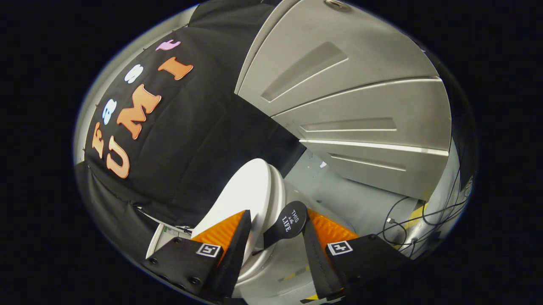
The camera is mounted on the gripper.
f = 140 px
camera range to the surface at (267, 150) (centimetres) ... 109.9
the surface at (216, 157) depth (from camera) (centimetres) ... 96.0
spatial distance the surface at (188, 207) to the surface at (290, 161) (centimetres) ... 109.7
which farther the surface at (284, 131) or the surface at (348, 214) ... surface at (284, 131)
